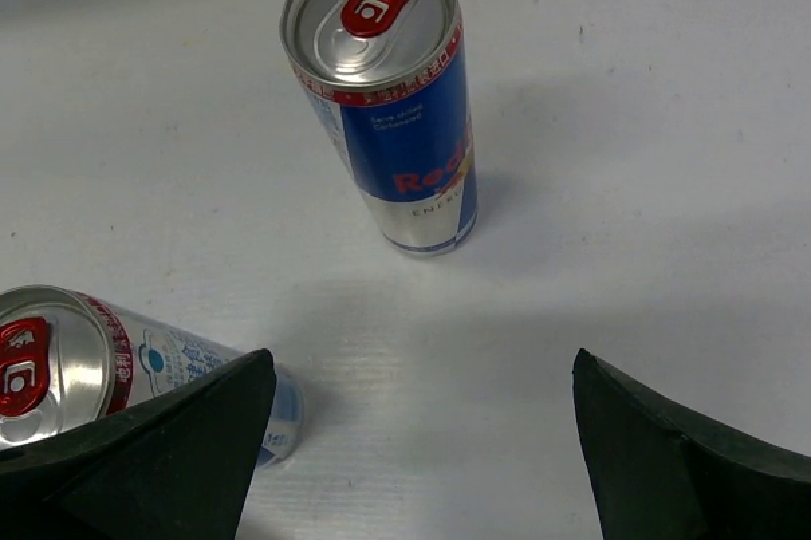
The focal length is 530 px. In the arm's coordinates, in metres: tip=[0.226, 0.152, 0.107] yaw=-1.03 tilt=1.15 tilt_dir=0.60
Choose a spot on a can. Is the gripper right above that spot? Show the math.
Can: pixel (373, 48)
Where the gripper would land: (462, 399)
Gap right in the image ≈ -0.009 m
Gap up in the image ≈ 0.086 m
Image right, in the arm's axes = (cos(yaw), sin(yaw)) = (cos(-1.03), sin(-1.03)) = (0.515, -0.857)
Image up, in the arm's axes = (-sin(yaw), cos(yaw)) = (0.857, 0.515)
Move = gap right · image right + gap up · image up = -0.009 · (0.515, -0.857) + 0.086 · (0.857, 0.515) = (0.069, 0.052) m
Goal = tip + move = (0.226, 0.152) + (0.069, 0.052) = (0.295, 0.204) m
Distance to move = √(0.069² + 0.052²) = 0.086 m
Lined up (within 0.02 m)? 0.086 ≥ 0.02, so no
